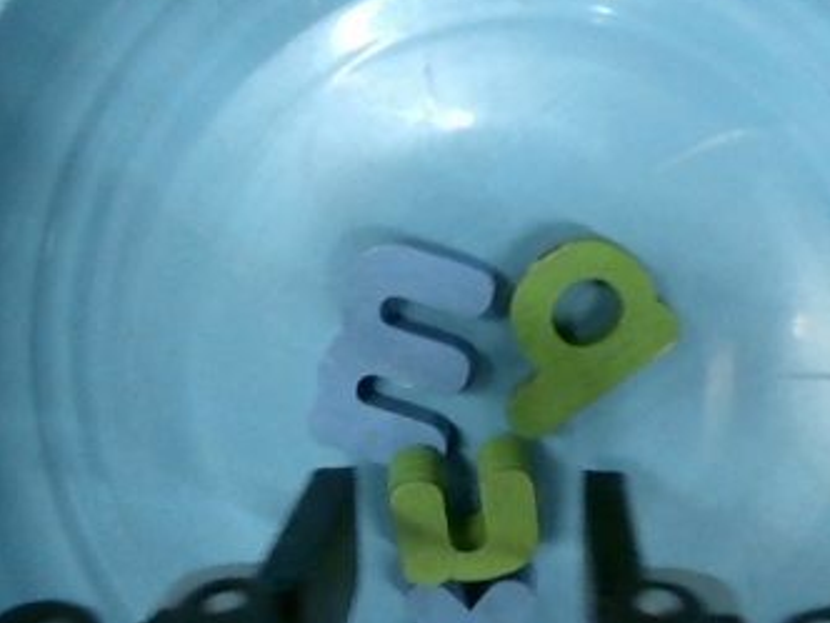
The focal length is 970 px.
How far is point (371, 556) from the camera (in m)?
0.171
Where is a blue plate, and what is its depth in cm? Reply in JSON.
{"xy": [96, 83], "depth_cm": 15.7}
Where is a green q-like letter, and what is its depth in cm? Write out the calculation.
Location: (588, 321)
Edge pixels: (527, 272), (607, 390)
Span in pixels = sqrt((607 - 527)**2 + (390 - 272)**2) = 143 px
Real span ~ 2.3 cm
Distance from the camera = focal length * real span / span in pixels = 970 * 2.3 / 143 = 15.6 cm
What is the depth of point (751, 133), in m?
0.162
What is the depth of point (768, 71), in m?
0.160
